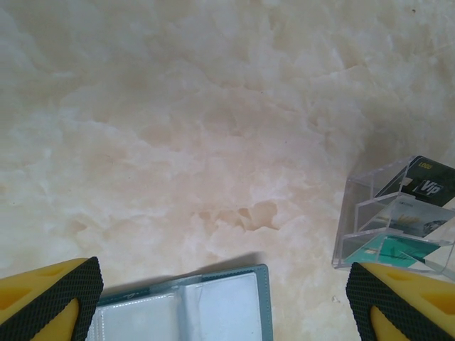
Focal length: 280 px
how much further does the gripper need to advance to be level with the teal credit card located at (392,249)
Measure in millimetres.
The approach depth from the fingertips to the teal credit card located at (392,249) is about 142 millimetres.
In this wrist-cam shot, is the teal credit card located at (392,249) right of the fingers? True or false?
true
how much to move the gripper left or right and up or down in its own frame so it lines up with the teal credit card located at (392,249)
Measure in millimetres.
The alignment correction needed for the teal credit card located at (392,249) in the gripper frame is 164 millimetres to the right and 113 millimetres down.
